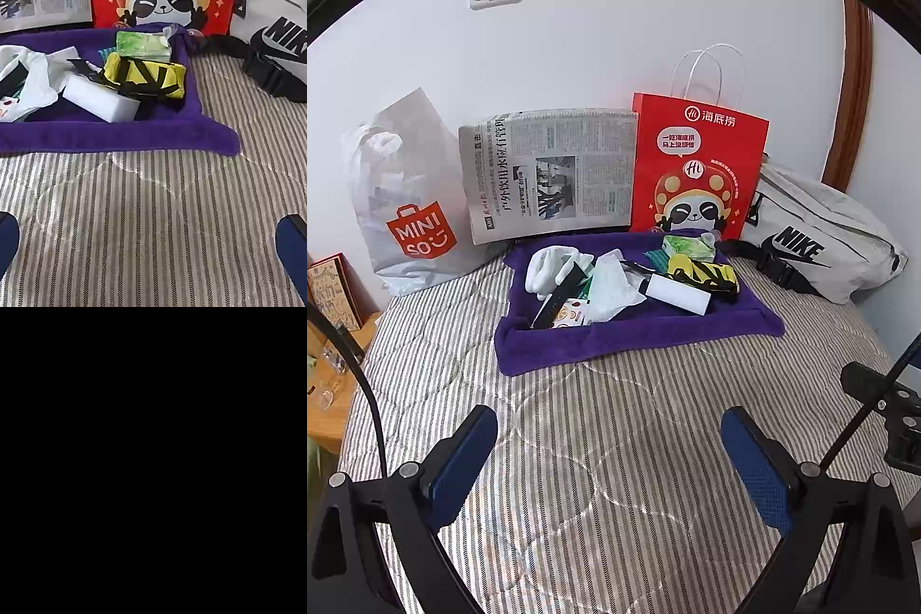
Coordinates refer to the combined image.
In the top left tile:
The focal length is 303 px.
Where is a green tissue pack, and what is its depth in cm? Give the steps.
Pixel: (142, 45)
Edge pixels: (116, 42), (171, 48)
Size in the image = √((171 - 116)² + (48 - 42)²) = 55 px
True size ≈ 7.7 cm
Depth = focal length × true size / size in the image = 303 × 7.7 / 55 = 42.4 cm
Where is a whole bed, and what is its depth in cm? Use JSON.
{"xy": [142, 212], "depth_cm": 30.1}
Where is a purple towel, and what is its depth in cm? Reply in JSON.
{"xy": [93, 138], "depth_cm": 33.6}
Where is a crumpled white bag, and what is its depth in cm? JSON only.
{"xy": [39, 89], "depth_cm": 37.0}
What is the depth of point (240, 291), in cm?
24.0
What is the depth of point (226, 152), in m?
0.344
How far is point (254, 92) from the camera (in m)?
0.425
